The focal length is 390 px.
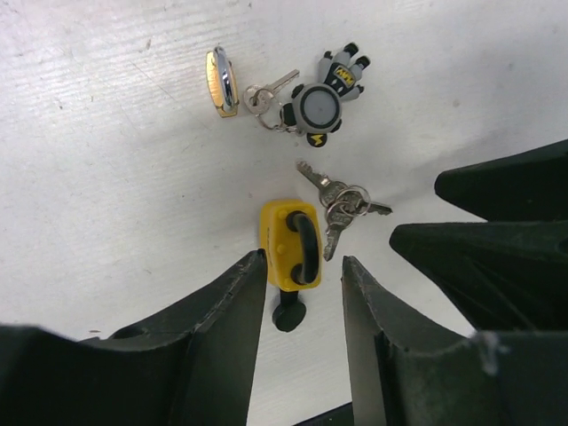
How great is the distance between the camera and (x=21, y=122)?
195 millimetres

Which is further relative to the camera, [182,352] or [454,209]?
[454,209]

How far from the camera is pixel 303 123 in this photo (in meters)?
0.199

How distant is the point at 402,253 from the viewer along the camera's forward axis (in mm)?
167

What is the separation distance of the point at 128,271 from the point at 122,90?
9.8 centimetres

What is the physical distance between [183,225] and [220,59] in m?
0.092

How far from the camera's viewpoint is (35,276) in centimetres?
21.6

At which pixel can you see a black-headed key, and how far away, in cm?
[287, 316], 24.1 cm

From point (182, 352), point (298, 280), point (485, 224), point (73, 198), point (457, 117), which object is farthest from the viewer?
point (457, 117)

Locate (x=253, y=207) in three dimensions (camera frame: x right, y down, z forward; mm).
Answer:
(-17, -3, 227)

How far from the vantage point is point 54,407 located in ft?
0.129

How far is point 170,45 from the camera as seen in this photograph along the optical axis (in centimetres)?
19.7

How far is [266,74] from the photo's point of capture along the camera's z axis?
0.209 metres

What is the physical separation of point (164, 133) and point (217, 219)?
0.180 ft

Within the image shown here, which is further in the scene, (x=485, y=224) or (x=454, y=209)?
(x=454, y=209)

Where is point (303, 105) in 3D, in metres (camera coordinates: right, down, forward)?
(0.011, -0.055, 0.197)

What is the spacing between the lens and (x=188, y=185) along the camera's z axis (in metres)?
0.217

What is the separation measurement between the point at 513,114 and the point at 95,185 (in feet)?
0.844
